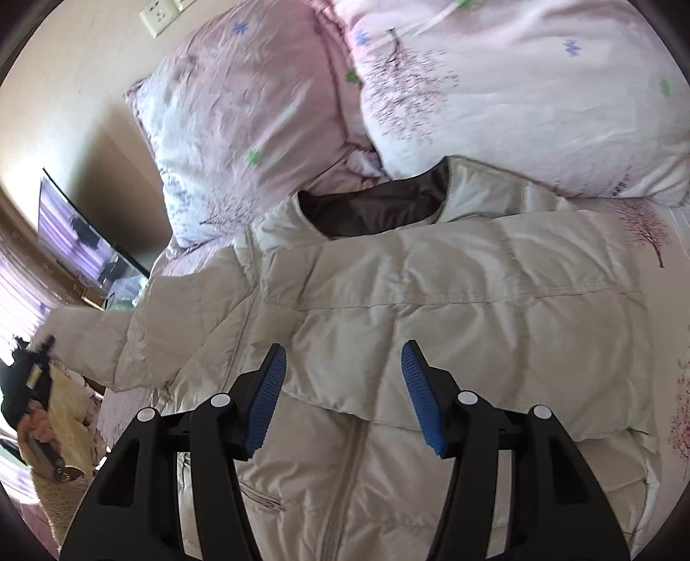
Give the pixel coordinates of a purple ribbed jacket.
Not in this picture
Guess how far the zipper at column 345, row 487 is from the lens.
142 millimeters
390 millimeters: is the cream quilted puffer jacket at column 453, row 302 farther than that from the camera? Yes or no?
No
